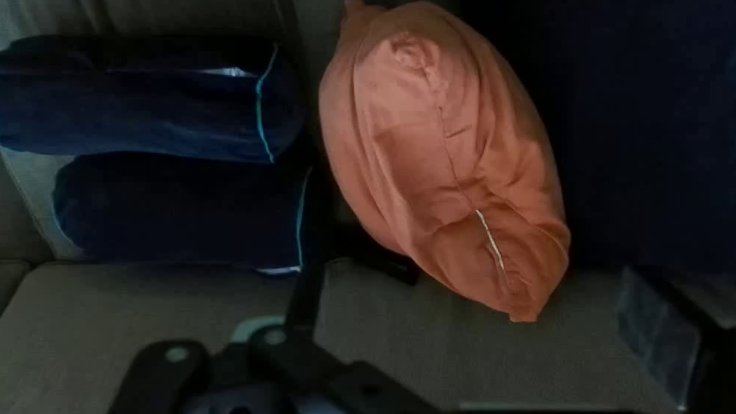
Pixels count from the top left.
Does this frame include the orange pillow? True or false? Answer: True
Can you tell how far the spot at pixel x=120, y=60 is from the camera? Answer: Roughly 711 mm
